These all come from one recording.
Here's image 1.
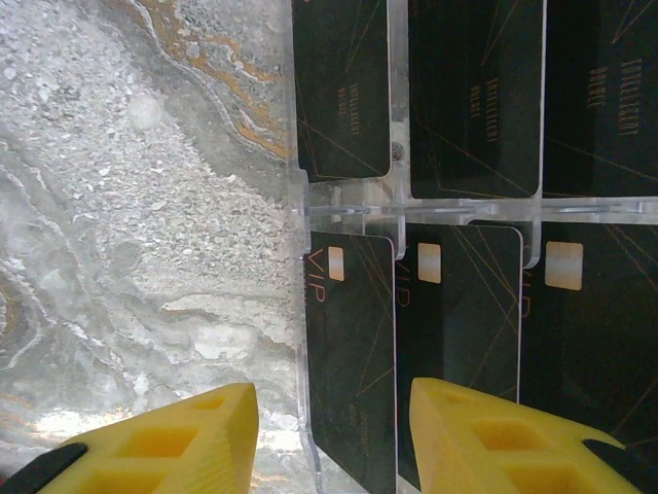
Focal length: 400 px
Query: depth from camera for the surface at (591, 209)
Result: 3.5 inches
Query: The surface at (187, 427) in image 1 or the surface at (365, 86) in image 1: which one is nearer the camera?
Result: The surface at (187, 427) in image 1
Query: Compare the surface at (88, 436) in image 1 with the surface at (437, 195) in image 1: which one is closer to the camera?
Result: The surface at (88, 436) in image 1
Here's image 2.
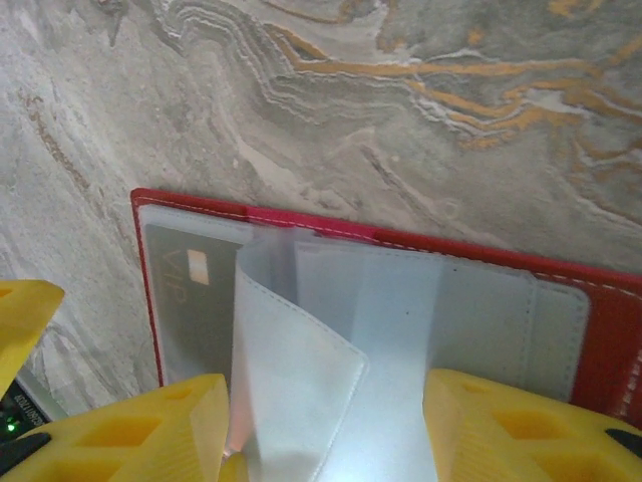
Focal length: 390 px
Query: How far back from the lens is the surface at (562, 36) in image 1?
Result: 3.6 inches
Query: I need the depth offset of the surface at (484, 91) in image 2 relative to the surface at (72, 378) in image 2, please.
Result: -7.1 inches
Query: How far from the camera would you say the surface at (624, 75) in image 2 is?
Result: 2.5 inches
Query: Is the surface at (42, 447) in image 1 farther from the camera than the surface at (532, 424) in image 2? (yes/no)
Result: Yes
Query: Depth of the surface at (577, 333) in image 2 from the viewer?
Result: 3.0 inches
